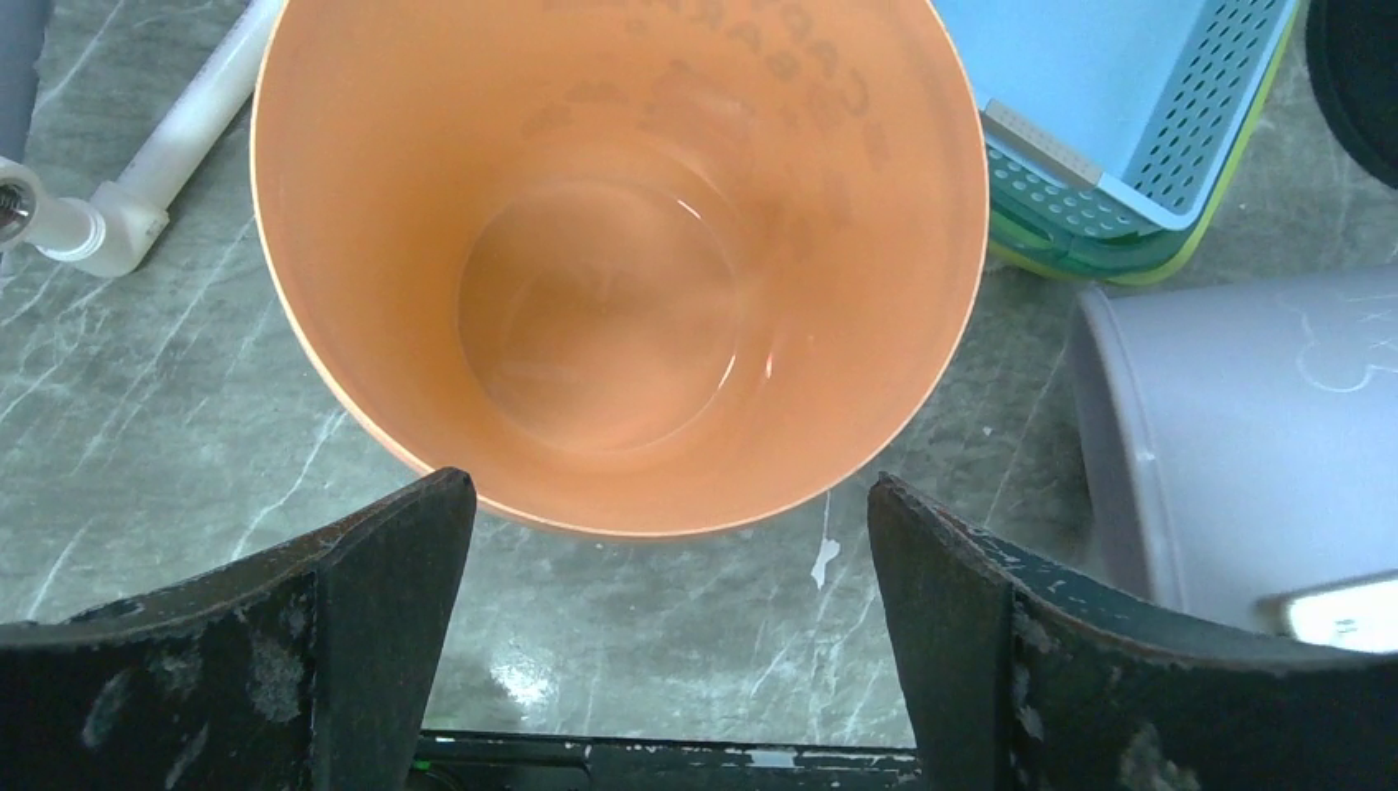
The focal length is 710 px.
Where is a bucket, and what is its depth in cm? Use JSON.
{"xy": [623, 210], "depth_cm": 47.1}
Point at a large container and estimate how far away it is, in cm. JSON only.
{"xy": [1118, 83], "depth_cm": 50.5}
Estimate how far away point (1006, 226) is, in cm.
43.5
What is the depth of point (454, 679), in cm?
43.0
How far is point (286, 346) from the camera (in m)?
0.424
